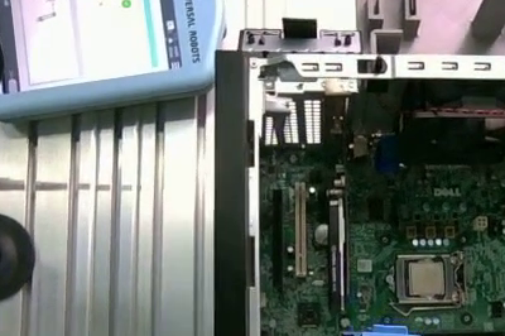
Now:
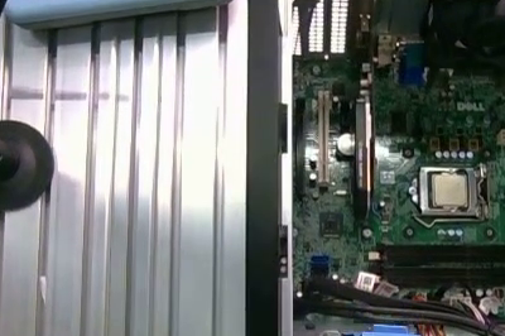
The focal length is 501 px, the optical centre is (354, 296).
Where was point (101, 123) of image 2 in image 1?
[81, 212]
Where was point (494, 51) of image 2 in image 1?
[466, 151]
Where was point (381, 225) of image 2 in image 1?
[359, 314]
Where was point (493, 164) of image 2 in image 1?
[469, 250]
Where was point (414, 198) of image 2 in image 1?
[391, 287]
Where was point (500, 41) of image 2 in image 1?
[471, 144]
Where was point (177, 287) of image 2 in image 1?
out of view
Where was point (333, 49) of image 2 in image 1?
[310, 140]
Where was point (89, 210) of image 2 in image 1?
[70, 299]
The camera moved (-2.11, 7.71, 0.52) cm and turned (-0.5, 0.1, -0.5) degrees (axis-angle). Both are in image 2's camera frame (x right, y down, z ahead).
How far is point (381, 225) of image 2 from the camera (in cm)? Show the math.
Match in image 1: (359, 314)
Lens distortion: small
Without the rotation = (359, 314) rotated by (0.5, -0.1, 0.5) degrees = (358, 310)
Parallax in y = 310 - 225 = 85 px
Pixels from centre = 310 - 296 = 14 px
Depth = (focal length * move down - pixels from centre * move ahead) / parallax = (501 * 7.71 - 14 * 0.52) / 85 = (3862.71 - 7.28) / 85 = 3855.43 / 85 = 45.4 cm
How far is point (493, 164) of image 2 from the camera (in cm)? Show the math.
Match in image 1: (469, 250)
Lens distortion: small
Without the rotation = (469, 250) rotated by (0.5, -0.1, 0.5) degrees = (469, 247)
Parallax in y = 247 - 164 = 83 px
Pixels from centre = 247 - 296 = -49 px
Depth = (focal length * move down - pixels from centre * move ahead) / parallax = (501 * 7.71 - (-49) * 0.52) / 83 = (3862.71 - (-25.48)) / 83 = 3888.19 / 83 = 46.8 cm
